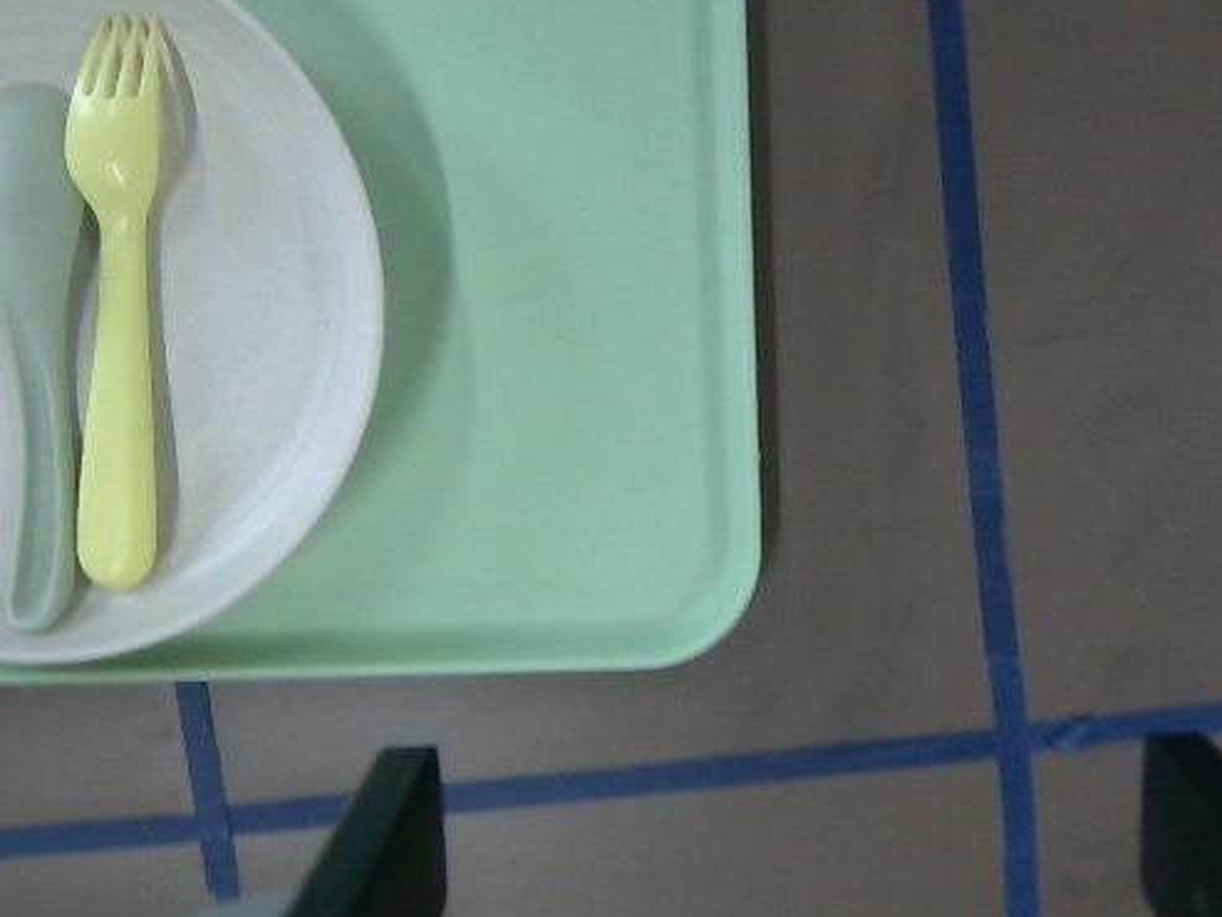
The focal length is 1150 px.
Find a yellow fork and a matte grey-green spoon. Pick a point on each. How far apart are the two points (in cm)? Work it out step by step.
Yellow fork: pixel (112, 120), depth ~ 31.3 cm
Matte grey-green spoon: pixel (18, 206), depth ~ 32.0 cm
Offset across the image ~ 3.8 cm
Depth offset = 32.0 - 31.3 = 0.7 cm
Distance = sqrt(offset across the image**2 + depth offset**2) = sqrt(3.8**2 + 0.7**2) = 3.9 cm
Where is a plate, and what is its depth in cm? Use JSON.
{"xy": [266, 313], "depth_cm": 33.0}
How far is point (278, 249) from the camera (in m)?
0.327
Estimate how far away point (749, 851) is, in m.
0.349
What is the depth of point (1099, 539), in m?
0.339
